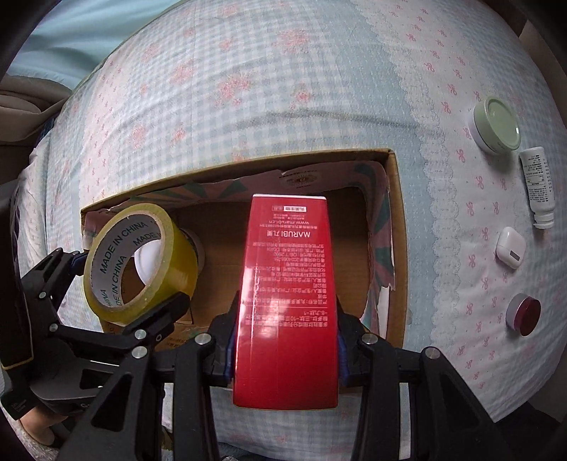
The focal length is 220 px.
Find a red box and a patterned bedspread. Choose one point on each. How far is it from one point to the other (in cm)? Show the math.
Red box: pixel (286, 364), depth ≈ 7.5 cm
Patterned bedspread: pixel (219, 82), depth ≈ 21.4 cm
Offset across the image ≈ 26.7 cm
Depth offset = 21.4 - 7.5 = 13.9 cm
Total distance = sqrt(offset across the image^2 + depth offset^2) = sqrt(26.7^2 + 13.9^2) = 30.1 cm
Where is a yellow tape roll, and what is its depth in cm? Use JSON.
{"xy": [142, 223], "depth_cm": 14.7}
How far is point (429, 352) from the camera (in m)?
0.061
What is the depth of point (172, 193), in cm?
16.5
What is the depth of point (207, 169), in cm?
12.7
